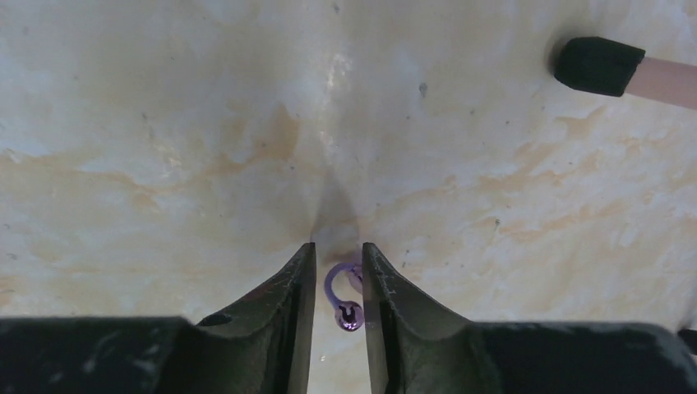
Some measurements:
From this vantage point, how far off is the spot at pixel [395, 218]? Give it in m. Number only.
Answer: 0.161
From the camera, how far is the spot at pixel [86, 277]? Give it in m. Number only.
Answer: 0.132
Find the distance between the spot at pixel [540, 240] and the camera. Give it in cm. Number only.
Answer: 19.6
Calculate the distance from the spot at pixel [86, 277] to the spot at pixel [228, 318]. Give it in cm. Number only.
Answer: 9.7
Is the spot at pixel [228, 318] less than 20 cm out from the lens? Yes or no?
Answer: Yes
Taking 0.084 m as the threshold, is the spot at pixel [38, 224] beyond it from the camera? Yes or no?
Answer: Yes
